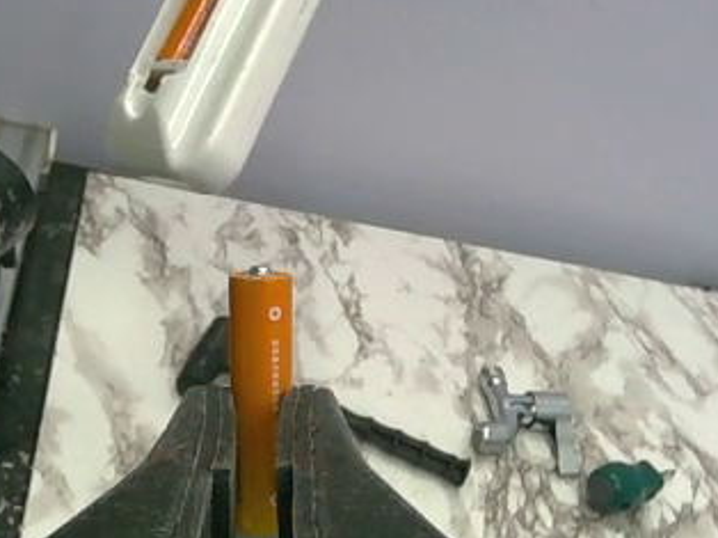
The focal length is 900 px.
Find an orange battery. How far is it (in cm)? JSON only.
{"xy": [259, 298], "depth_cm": 13.8}
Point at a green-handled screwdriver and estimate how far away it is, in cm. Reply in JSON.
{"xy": [620, 486], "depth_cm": 60.7}
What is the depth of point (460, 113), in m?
0.822
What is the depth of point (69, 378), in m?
0.581
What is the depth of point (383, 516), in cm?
8.9
